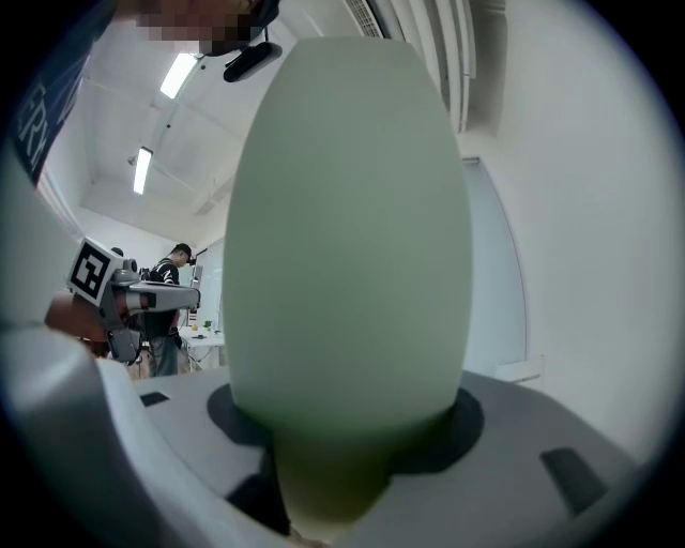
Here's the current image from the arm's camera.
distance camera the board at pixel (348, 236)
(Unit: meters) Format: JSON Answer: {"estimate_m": 0.045}
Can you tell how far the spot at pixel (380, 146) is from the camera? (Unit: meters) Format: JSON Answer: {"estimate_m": 0.045}
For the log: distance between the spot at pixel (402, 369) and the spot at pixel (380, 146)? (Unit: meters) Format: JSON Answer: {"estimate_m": 0.074}
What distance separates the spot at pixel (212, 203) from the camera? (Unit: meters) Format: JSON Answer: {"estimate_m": 2.929}
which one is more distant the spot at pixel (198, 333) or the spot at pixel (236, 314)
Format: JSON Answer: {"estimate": "spot at pixel (198, 333)"}
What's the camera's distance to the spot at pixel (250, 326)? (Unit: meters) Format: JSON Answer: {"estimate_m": 0.045}
